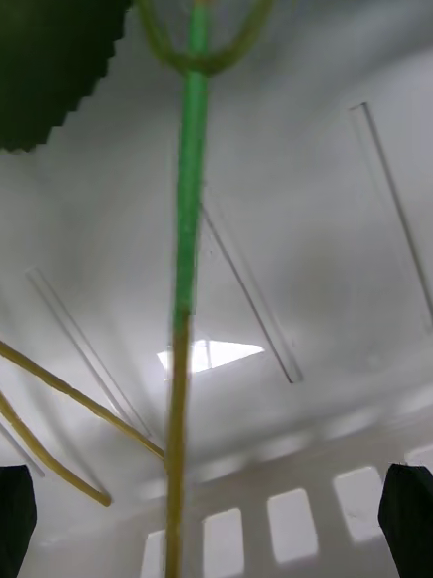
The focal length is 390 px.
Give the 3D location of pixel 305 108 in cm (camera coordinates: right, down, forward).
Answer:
(2.4, -4.9, 10.6)

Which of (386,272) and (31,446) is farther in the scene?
(31,446)

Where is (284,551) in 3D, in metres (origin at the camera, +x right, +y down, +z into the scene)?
(0.022, 0.084, 0.125)

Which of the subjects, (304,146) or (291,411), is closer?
(304,146)

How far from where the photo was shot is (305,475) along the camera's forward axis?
14.1 centimetres

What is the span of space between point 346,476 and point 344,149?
0.106m

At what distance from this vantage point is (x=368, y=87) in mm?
103

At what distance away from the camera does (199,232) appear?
0.394ft

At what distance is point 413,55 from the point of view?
0.328ft

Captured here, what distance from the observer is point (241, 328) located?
0.132 metres

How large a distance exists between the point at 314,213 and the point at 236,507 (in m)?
0.108

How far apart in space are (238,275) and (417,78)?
0.072m

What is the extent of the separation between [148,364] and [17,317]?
0.048 meters

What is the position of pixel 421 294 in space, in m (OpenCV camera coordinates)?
(0.065, 0.002, 0.124)

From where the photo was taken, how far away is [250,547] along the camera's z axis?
13.1 cm

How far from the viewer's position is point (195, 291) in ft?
0.418

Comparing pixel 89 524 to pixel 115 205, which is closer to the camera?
pixel 115 205

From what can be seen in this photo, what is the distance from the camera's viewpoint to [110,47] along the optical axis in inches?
4.03

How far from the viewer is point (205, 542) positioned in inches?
5.50

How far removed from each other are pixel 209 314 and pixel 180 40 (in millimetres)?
80

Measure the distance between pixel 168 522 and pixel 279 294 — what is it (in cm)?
10.1
